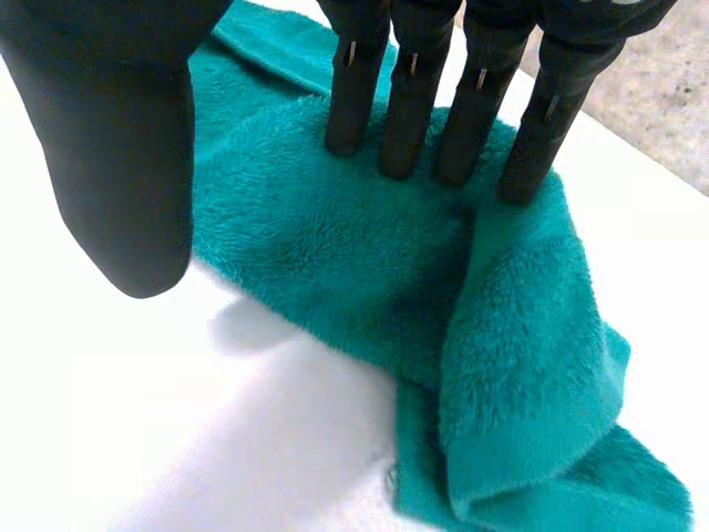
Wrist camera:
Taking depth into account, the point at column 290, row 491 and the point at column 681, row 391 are 23.4 cm apart.
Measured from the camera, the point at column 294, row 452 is 16.2 cm away.
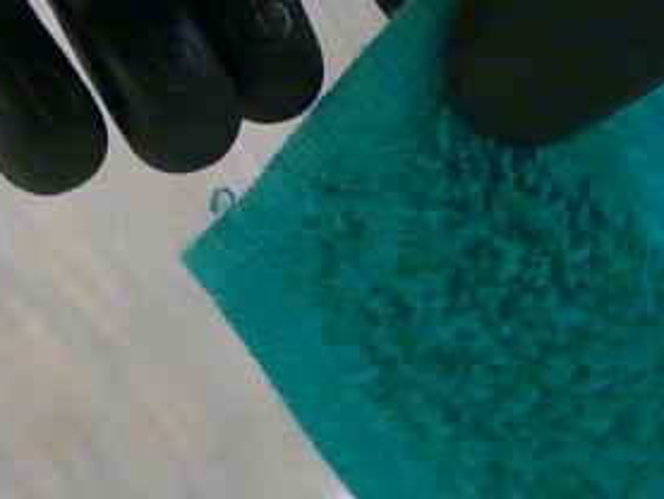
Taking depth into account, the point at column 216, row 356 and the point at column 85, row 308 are 8.7 cm apart.
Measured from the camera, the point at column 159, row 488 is 58.3 cm away.
